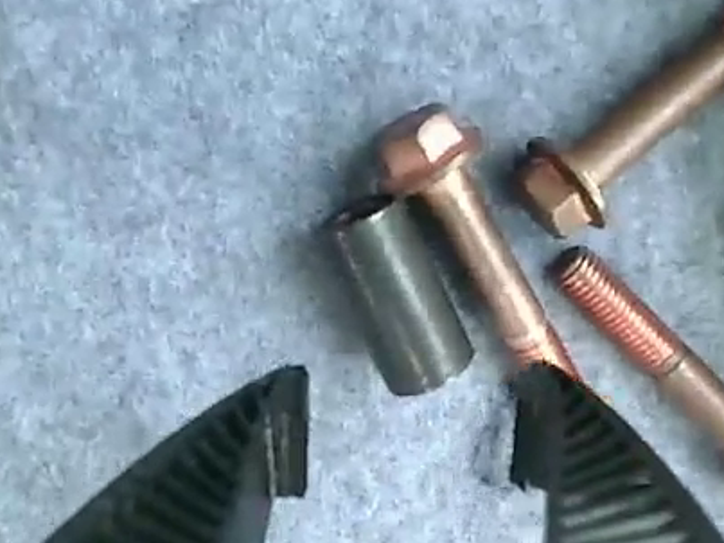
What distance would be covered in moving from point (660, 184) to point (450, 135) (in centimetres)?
5.4

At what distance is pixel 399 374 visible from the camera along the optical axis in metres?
0.159

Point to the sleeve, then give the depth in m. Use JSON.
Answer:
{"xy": [401, 293], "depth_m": 0.152}

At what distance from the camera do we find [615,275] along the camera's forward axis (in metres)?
0.164

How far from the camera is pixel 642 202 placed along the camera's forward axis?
0.567 feet

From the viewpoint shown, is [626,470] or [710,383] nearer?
[626,470]

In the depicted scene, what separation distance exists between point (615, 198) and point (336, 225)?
6.1cm

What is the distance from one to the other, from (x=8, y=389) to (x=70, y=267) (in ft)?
0.090

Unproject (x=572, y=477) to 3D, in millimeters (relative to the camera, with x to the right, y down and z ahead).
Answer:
(25, 25, 100)

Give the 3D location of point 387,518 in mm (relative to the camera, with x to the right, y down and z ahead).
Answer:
(6, 54, 183)

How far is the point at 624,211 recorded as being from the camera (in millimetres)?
173

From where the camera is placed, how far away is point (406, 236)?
0.497 ft

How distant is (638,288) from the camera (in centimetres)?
17.7

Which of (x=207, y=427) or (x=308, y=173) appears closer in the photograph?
(x=207, y=427)

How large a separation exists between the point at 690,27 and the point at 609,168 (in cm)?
3.6

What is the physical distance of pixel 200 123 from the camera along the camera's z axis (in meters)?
0.156

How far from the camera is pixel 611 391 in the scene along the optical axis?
7.05 inches

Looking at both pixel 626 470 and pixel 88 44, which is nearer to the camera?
pixel 626 470
